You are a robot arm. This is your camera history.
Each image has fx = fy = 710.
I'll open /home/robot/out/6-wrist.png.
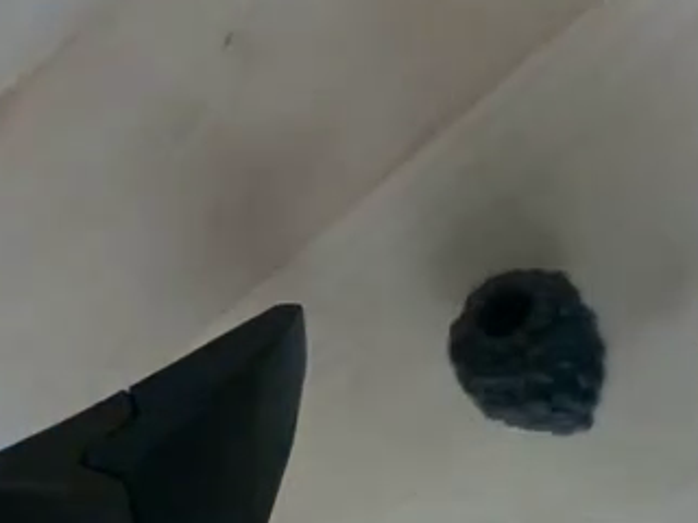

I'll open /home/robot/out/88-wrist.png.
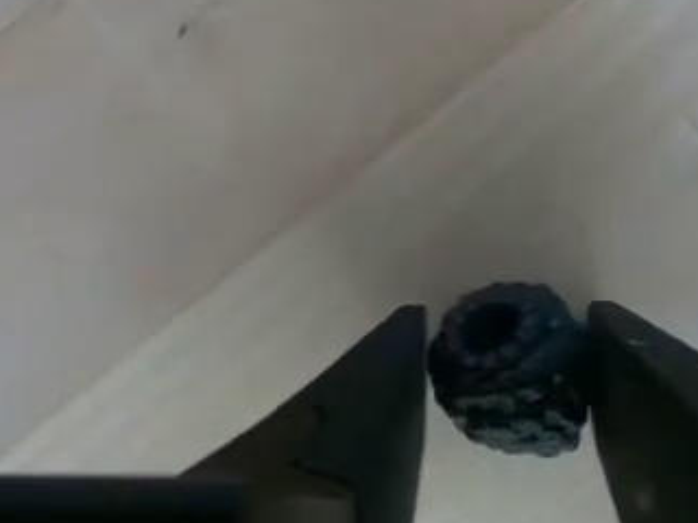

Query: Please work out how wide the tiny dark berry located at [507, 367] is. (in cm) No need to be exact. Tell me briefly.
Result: Best guess: 2 cm.
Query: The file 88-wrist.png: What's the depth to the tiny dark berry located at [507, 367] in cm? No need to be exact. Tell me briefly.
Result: 9 cm or so.
